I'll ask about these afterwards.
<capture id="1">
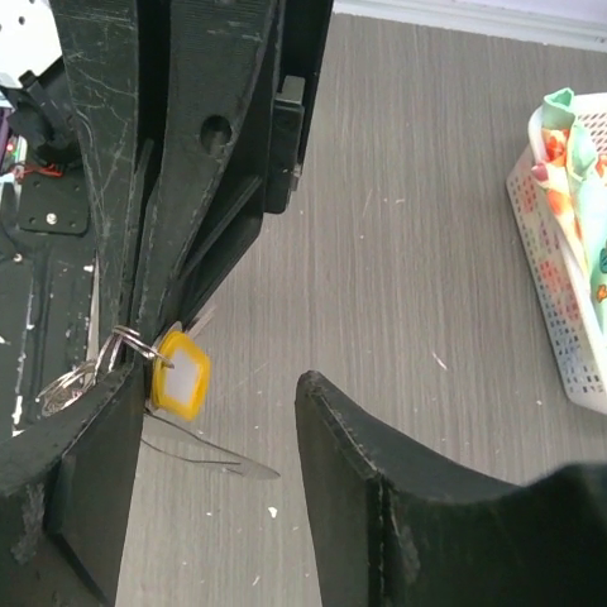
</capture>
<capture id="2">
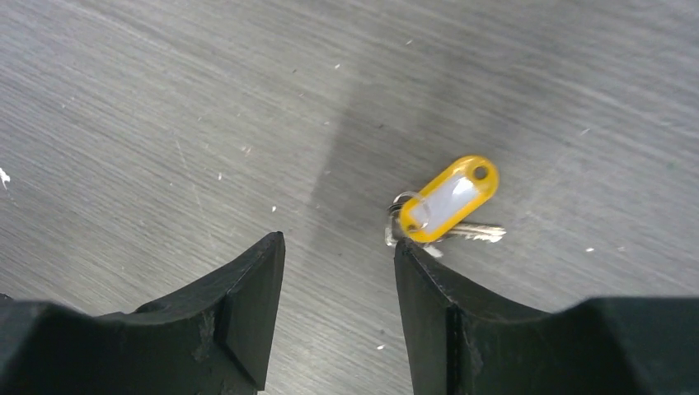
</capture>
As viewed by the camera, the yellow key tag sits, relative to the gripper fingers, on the right.
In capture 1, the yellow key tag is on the left.
